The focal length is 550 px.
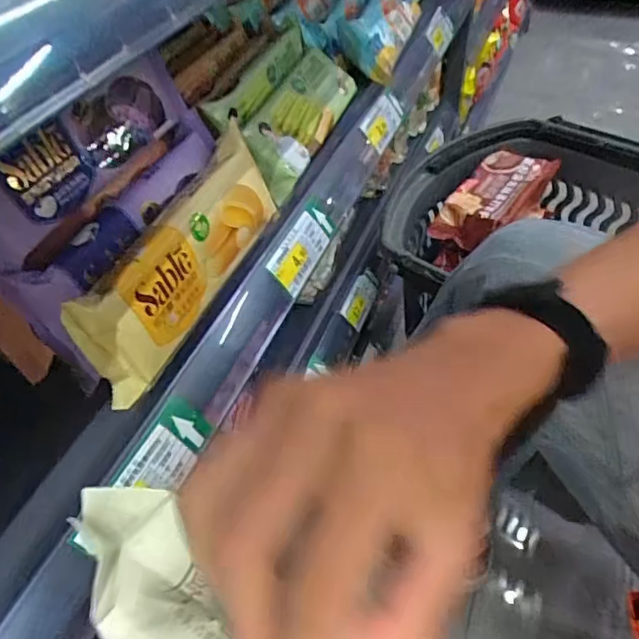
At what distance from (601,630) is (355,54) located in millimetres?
715

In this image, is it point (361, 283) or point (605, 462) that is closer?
point (605, 462)

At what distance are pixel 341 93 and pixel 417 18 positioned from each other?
0.678ft

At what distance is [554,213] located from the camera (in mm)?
792

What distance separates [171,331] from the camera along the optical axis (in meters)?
0.336

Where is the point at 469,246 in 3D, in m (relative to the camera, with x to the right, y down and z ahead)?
(0.190, -0.093, 0.700)

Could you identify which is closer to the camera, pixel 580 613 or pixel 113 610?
pixel 113 610

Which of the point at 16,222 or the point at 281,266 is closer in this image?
the point at 16,222

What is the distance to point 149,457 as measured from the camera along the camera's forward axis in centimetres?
32.2

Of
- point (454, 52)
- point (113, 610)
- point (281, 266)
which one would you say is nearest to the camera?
point (113, 610)

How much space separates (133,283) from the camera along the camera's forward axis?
1.013 feet

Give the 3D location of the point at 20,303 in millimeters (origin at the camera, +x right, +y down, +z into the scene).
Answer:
(-168, -9, 310)

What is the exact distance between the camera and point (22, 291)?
309mm

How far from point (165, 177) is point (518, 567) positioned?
0.683 m

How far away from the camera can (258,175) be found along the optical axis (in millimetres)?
412

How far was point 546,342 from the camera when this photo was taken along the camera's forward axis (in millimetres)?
248

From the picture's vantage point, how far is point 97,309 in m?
0.294

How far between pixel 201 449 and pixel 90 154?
198 millimetres

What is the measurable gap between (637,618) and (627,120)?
224.1cm

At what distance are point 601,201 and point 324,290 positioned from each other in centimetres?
41.9

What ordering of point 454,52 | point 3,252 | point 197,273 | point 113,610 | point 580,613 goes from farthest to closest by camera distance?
point 454,52
point 580,613
point 197,273
point 3,252
point 113,610

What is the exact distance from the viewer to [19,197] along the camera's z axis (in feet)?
1.012

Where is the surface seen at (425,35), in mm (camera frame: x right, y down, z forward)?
(137, -366, 710)
